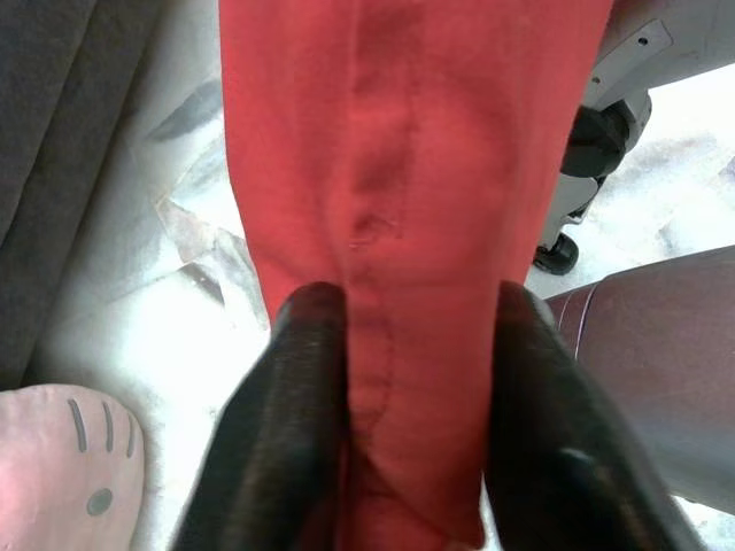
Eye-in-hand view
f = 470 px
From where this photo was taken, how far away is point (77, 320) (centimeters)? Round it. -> 77 centimeters.
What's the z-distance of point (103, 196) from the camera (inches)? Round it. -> 32 inches.
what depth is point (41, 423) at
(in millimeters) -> 525 millimeters.
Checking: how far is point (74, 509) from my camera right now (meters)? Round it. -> 0.53 meters.
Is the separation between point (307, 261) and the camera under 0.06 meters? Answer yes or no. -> No.
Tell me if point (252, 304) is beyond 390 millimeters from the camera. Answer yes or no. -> Yes.
